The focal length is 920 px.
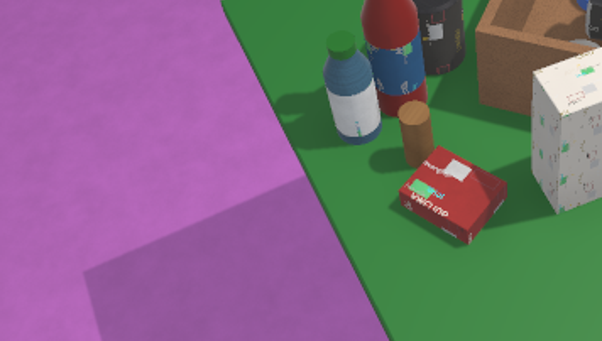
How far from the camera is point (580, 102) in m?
0.810

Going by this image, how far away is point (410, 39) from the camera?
3.130ft

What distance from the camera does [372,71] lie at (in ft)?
3.308

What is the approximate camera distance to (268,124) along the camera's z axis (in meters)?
2.157

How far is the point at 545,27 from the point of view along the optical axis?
3.555ft

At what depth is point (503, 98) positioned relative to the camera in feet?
3.320

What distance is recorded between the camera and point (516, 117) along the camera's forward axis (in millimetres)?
1017

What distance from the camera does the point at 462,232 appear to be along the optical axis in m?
0.921

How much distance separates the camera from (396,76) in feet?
3.251
